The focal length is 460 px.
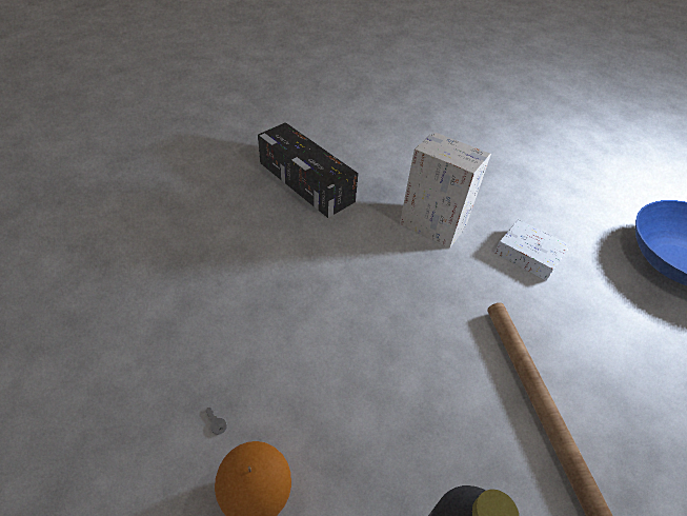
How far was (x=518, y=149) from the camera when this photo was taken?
99.5 centimetres

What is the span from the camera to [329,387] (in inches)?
23.94

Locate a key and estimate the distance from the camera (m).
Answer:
(216, 422), 0.563 m

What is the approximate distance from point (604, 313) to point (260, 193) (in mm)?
601

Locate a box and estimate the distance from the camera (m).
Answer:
[531, 249], 0.757 m

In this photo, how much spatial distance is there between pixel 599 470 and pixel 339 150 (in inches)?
27.26

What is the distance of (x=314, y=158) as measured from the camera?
824 mm

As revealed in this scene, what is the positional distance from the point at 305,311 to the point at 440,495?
294mm

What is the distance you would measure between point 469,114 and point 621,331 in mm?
595

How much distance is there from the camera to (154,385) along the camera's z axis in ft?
1.944

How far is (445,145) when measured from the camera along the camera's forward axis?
713mm

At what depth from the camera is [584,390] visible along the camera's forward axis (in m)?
0.629

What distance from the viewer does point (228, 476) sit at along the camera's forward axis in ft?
1.516

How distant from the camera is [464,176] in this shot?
0.682m

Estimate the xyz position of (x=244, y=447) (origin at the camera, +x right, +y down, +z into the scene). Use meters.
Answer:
(-0.106, 0.199, 0.487)

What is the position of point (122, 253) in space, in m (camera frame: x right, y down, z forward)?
(-0.365, -0.009, 0.740)
